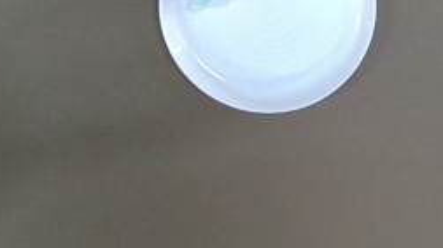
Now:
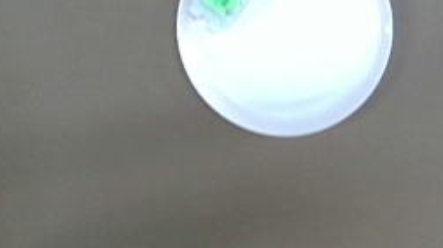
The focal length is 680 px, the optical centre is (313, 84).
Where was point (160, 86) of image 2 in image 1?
[142, 63]
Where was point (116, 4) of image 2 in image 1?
out of view
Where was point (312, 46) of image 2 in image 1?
[295, 23]
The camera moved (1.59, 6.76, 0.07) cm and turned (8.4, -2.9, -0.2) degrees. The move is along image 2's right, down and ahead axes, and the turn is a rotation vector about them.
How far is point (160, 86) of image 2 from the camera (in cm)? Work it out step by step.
Same point in image 1: (142, 63)
Lens distortion: small
With the camera's turn undone = (142, 63) rotated by (-8.4, 2.9, 0.2) degrees = (177, 162)
Parallax in y = 162 − 86 = 76 px
Pixels from centre = 162 − 84 = 78 px
Depth = (focal length × move down − pixels from centre × move ahead) ÷ parallax = (680 × 6.76 − 78 × 0.07) ÷ 76 = (4596.8 − 5.46) ÷ 76 = 4591.34 ÷ 76 = 60.4 cm
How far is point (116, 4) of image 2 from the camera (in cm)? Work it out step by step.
Same point in image 1: out of view, so can't triangulate
Estimated depth ≈ 59.7 cm
